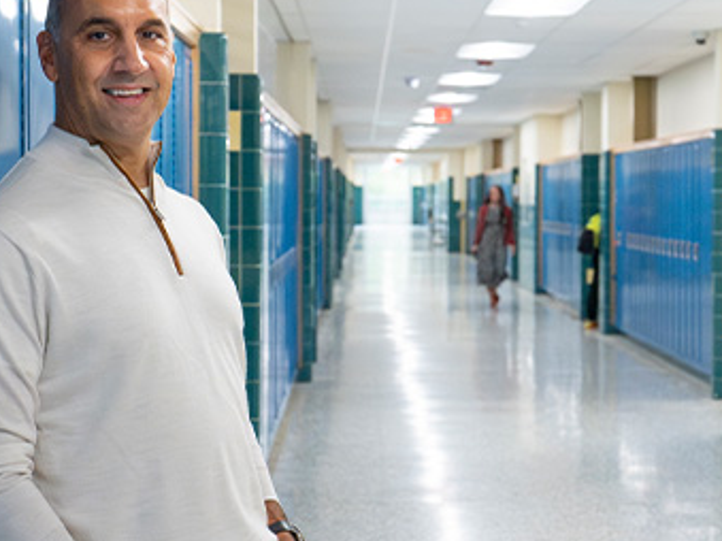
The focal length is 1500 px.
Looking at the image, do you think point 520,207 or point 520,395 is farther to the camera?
point 520,207

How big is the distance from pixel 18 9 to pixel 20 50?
0.19ft

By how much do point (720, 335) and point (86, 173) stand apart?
9.19 metres

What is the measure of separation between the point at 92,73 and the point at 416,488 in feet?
17.6

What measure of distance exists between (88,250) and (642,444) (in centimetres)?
699

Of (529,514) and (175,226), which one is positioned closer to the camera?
(175,226)

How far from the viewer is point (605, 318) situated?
15256mm

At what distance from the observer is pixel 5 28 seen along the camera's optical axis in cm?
212

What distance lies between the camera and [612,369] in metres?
12.1

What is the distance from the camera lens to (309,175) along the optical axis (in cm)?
1321

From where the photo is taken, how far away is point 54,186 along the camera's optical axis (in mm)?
1750

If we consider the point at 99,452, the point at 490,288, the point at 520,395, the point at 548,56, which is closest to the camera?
the point at 99,452

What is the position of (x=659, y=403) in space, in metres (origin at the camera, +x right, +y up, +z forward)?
(2.01, -0.90, 10.10)

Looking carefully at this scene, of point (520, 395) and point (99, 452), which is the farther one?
point (520, 395)

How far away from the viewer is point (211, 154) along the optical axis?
208 inches

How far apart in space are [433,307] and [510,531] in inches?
469

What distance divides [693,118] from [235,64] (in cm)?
728

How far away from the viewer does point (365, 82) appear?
16617 mm

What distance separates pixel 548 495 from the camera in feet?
22.5

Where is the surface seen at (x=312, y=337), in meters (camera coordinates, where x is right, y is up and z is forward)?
(-0.38, -0.52, 11.63)

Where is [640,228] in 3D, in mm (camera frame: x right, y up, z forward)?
(2530, 375, 13641)

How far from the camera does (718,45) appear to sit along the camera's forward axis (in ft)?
35.4

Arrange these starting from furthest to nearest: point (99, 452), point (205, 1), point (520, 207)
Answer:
point (520, 207) > point (205, 1) > point (99, 452)
